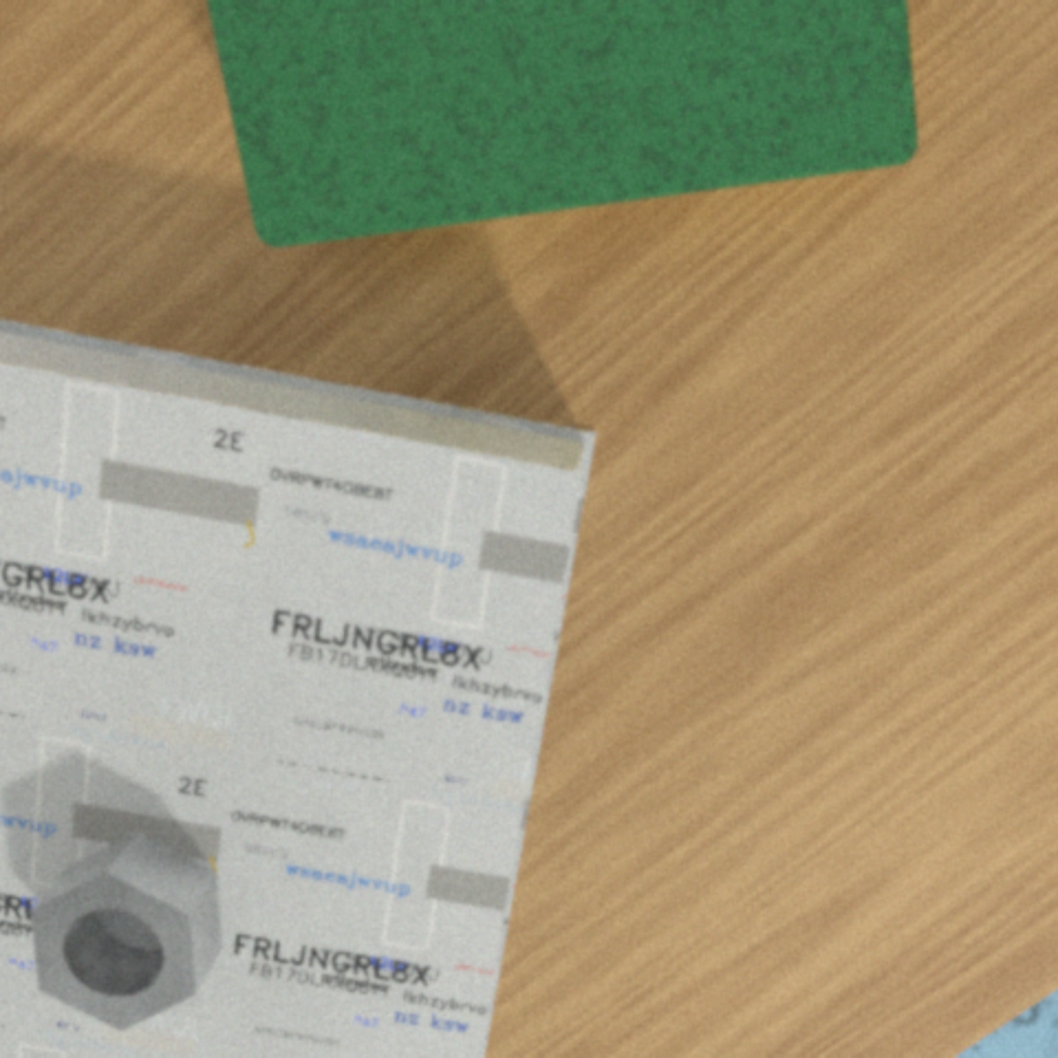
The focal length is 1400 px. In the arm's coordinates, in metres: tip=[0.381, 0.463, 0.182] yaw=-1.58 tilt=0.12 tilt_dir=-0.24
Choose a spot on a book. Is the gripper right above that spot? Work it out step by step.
Book: pixel (173, 679)
Spot straight below the gripper: (649, 416)
Error right in the image ≈ -0.077 m
Error up in the image ≈ -0.040 m
Image right, in the arm's axes = (cos(yaw), sin(yaw)) = (cos(-1.58), sin(-1.58)) = (-0.009, -1.000)
Image up, in the arm's axes = (-sin(yaw), cos(yaw)) = (1.000, -0.009)
Move = error right · image right + error up · image up = -0.077 · (-0.009, -1.000) + (-0.040) · (1.000, -0.009) = (-0.039, 0.077) m
New position = tip + move = (0.381, 0.463) + (-0.039, 0.077) = (0.342, 0.540) m
Length of the move = √((-0.039)² + 0.077²) = 0.086 m
Lined up (within 0.02 m)? 0.086 ≥ 0.02, so no
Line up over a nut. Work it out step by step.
Nut: pixel (113, 964)
Spot straight below the gripper: (649, 416)
Error right in the image ≈ -0.089 m
Error up in the image ≈ -0.089 m
Image right, in the arm's axes = (cos(yaw), sin(yaw)) = (cos(-1.58), sin(-1.58)) = (-0.009, -1.000)
Image up, in the arm's axes = (-sin(yaw), cos(yaw)) = (1.000, -0.009)
Move = error right · image right + error up · image up = -0.089 · (-0.009, -1.000) + (-0.089) · (1.000, -0.009) = (-0.088, 0.090) m
New position = tip + move = (0.381, 0.463) + (-0.088, 0.090) = (0.293, 0.553) m
Length of the move = √((-0.088)² + 0.090²) = 0.126 m
Already lined up (within 0.02 m)? 0.126 ≥ 0.02, so no
